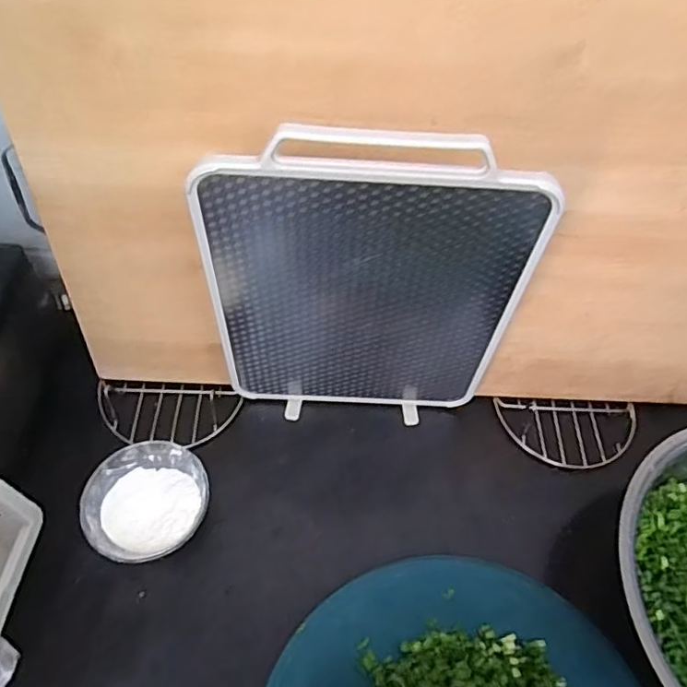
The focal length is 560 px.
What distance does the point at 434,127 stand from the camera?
17.95 inches

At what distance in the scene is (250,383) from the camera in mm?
669

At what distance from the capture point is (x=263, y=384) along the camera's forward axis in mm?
674

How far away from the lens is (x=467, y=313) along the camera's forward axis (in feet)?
1.782

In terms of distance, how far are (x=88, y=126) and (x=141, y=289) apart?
0.575ft

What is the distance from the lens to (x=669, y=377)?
68.5 centimetres

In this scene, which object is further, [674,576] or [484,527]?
[484,527]

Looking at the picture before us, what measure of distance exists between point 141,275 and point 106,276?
0.035m

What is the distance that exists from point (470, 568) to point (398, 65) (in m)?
0.484

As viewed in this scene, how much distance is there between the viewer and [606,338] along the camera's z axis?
0.638 metres

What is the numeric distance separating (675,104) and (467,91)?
0.179 m

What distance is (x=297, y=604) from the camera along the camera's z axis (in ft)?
1.910

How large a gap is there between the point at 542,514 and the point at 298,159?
0.489 m

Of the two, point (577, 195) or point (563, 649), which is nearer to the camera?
point (577, 195)

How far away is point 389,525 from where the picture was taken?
646 millimetres

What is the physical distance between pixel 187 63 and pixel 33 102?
13.4 cm

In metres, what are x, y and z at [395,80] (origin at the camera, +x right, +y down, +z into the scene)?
(0.041, -0.207, 0.437)

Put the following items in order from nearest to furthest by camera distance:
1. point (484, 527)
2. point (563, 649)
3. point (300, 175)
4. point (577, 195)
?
point (300, 175) < point (577, 195) < point (563, 649) < point (484, 527)

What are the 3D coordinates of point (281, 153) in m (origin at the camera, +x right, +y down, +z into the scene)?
(-0.043, -0.134, 0.394)

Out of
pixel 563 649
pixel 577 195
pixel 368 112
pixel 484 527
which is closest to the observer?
pixel 368 112

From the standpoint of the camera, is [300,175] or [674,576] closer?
[300,175]

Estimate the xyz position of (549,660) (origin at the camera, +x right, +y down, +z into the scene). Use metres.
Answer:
(0.197, 0.303, 0.545)

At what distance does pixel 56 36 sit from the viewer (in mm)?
423
